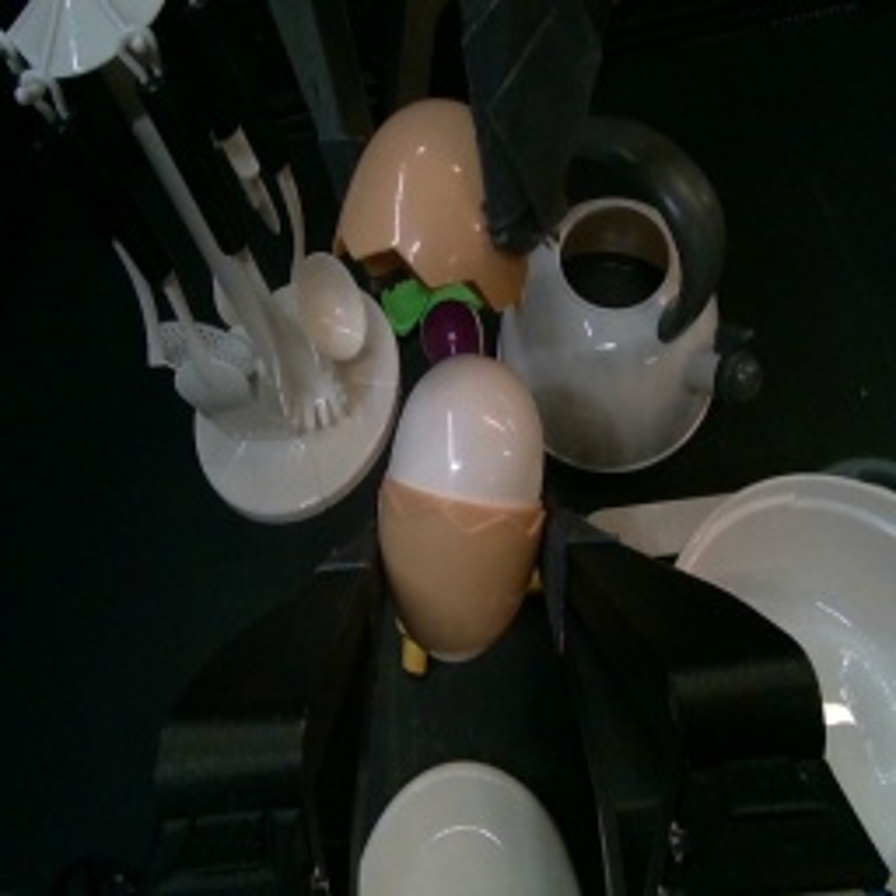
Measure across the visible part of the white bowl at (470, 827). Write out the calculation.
Actual size ≈ 8.0 cm
Edges: (376, 829), (554, 829)
Size in pixels = 554 - 376 = 178 px
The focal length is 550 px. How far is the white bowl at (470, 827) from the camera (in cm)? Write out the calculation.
Depth = focal length × actual size / size in pixels = 550 × 8.0 / 178 = 24.7 cm
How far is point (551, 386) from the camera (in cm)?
29.6
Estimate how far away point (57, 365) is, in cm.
40.7
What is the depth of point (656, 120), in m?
0.40
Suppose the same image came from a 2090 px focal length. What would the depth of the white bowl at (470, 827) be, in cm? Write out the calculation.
Depth = focal length × actual size / size in pixels = 2090 × 8.0 / 178 = 93.9 cm
